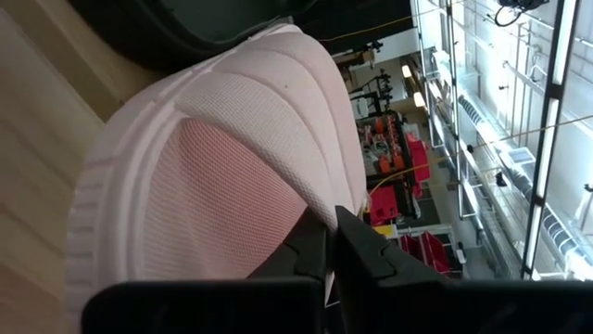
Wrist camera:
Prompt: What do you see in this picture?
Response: A pale pink slide-style shoe with a textured surface is close to your dark gripper, with a cluttered workshop-like room behind it.

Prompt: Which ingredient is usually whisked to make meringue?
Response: Egg whites, with sugar

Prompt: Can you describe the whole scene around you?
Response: A pale pink slide fills much of the close view, beside a light wooden surface and a black object, with your dark gripper at the bottom. Behind it is a busy indoor space with red items and other equipment. On the right are metal frames, pipes and a bright white wall or ceiling.

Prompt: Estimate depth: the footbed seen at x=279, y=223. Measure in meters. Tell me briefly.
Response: Around 0.15 m.

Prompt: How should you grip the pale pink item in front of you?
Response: Pinch it gently by its edge or strap so the soft material isn't squashed or bent too far.

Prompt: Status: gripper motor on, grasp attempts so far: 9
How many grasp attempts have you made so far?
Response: You have made 9 grasp attempts so far.

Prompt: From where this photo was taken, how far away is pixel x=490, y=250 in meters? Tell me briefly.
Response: 4.36 m from the camera.

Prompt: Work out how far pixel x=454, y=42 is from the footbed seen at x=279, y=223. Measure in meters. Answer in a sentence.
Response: I'd say 5.11 m.

